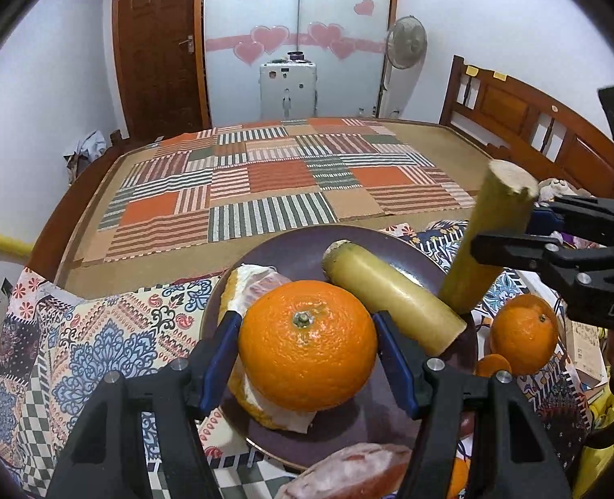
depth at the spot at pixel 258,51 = 1.376 metres
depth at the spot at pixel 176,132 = 2.097 metres
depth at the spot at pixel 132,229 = 0.526 metres
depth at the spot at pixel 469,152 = 1.017 metres
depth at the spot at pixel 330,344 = 0.090 metres
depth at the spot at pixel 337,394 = 0.087 metres
